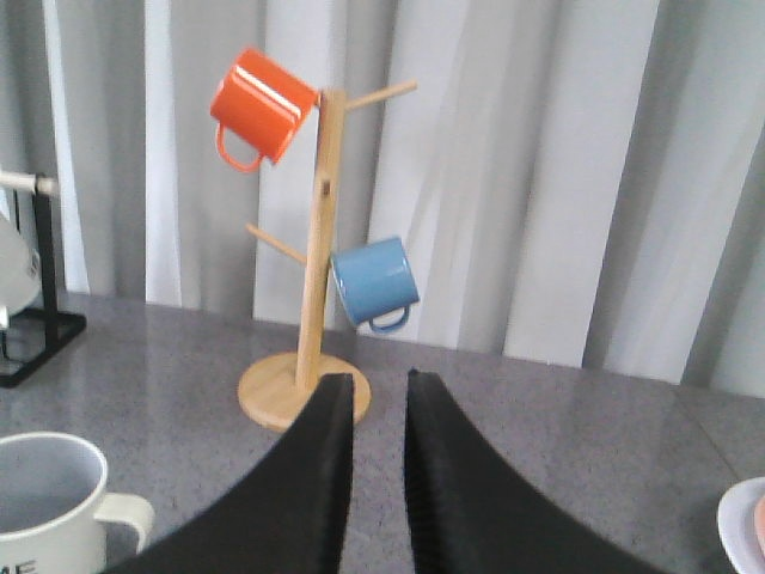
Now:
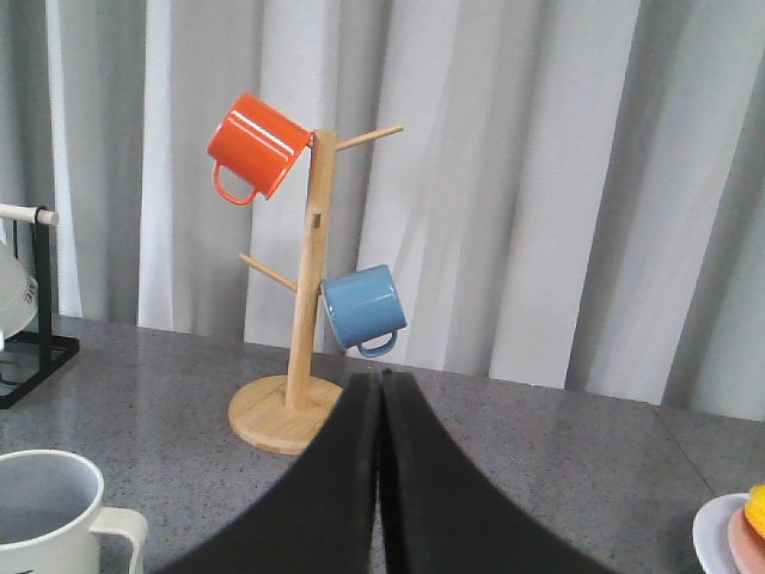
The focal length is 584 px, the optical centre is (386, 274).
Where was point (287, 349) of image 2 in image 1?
[297, 326]
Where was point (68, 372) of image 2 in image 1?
[74, 349]
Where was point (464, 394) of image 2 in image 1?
[478, 371]
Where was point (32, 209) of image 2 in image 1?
[32, 177]
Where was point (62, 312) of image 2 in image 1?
[68, 287]
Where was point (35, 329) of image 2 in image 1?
[40, 305]
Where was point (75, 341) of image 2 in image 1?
[82, 317]
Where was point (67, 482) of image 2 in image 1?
[70, 467]
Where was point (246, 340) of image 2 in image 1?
[256, 316]
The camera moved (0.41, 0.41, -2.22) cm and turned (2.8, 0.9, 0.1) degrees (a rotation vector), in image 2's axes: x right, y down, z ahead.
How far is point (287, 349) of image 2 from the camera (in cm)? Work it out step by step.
Match in image 1: (297, 326)
Lens distortion: small
With the camera's turn undone = (297, 326) rotated by (-2.8, -0.9, -0.1) degrees = (287, 355)
Disparity in y = 355 - 349 = 6 px, too small to triangulate
Estimated depth ≈ 73.1 cm
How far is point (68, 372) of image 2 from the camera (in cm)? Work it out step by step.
Match in image 1: (74, 349)
Lens distortion: small
With the camera's turn undone = (74, 349) rotated by (-2.8, -0.9, -0.1) degrees = (60, 380)
Disparity in x = 60 - 68 = -8 px, too small to triangulate
Estimated depth ≈ 61.3 cm
